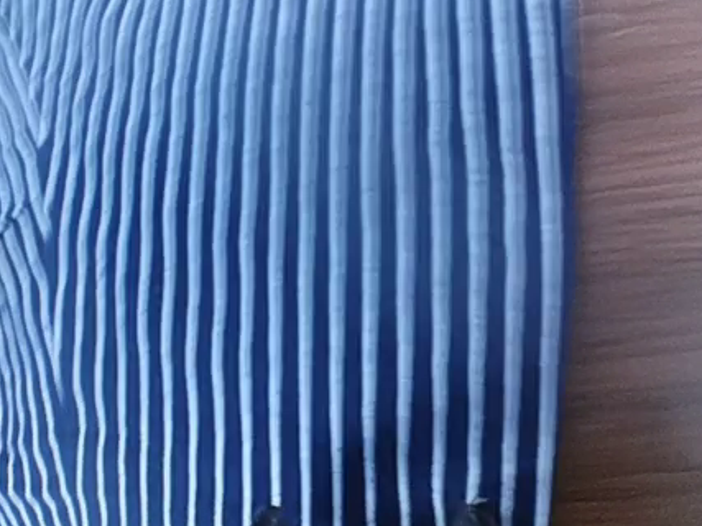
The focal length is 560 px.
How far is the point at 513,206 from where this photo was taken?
9.6 centimetres

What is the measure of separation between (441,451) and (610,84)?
0.074 meters

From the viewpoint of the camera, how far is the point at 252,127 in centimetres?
11.4

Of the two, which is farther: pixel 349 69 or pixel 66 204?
pixel 66 204

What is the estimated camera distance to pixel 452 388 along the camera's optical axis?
0.099 m

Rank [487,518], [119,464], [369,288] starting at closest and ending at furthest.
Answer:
1. [487,518]
2. [369,288]
3. [119,464]

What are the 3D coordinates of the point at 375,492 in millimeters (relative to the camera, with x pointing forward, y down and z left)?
(105, 46, -5)

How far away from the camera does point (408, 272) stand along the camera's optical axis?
102 millimetres

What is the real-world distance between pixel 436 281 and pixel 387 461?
36 millimetres

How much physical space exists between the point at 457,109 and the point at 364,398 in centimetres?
5.7

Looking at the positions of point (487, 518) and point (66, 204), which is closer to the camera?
point (487, 518)

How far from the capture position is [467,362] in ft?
0.321

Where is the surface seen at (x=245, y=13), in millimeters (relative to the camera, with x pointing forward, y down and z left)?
(115, -55, 24)

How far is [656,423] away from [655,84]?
61 mm

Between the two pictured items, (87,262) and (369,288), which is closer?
(369,288)

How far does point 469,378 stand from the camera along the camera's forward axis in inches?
3.85

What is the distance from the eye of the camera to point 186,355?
0.399 ft

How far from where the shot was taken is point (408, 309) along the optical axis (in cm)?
10.2

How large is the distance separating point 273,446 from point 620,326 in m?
0.073

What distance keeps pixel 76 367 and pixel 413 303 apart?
92 millimetres

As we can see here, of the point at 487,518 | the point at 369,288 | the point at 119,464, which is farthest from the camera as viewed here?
the point at 119,464

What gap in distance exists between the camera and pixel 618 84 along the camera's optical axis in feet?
0.292

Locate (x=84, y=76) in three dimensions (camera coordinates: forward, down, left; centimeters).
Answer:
(13.4, -5.0, 7.2)
